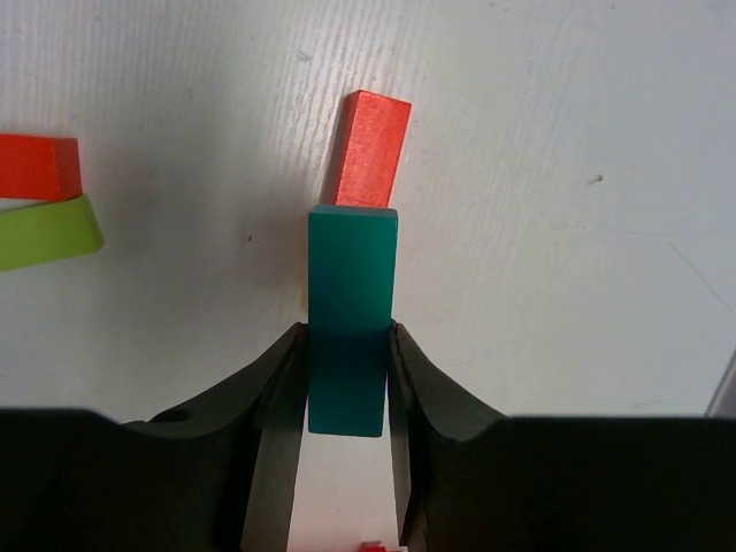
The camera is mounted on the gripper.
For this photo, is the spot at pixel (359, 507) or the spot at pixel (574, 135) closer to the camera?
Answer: the spot at pixel (574, 135)
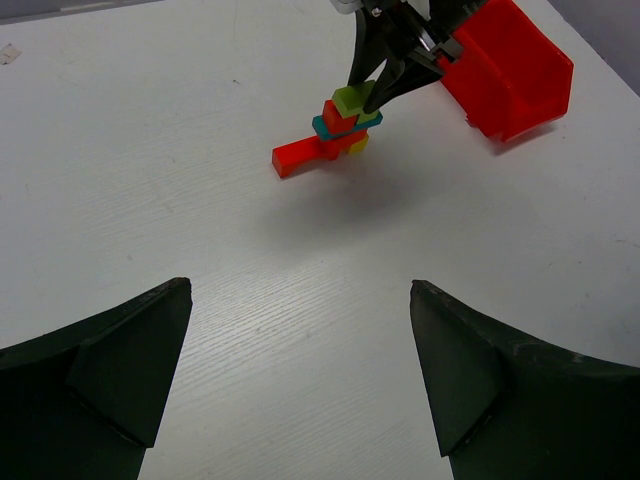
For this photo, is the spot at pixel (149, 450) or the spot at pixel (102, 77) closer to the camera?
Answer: the spot at pixel (149, 450)
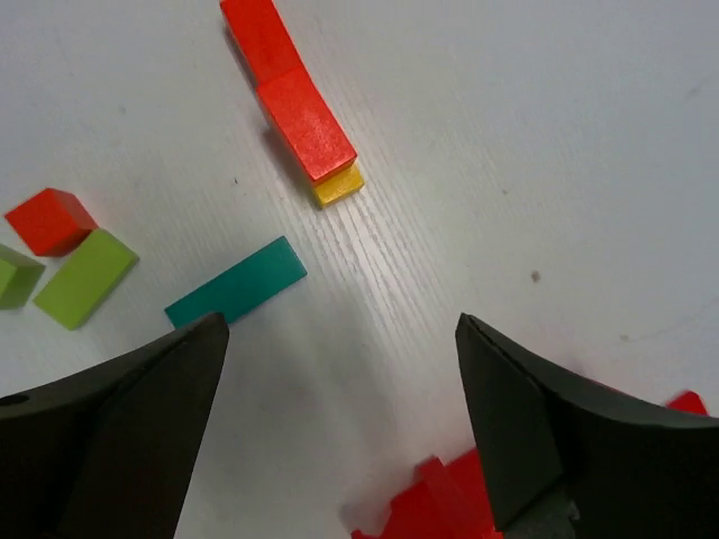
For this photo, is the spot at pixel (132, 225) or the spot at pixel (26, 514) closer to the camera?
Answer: the spot at pixel (26, 514)
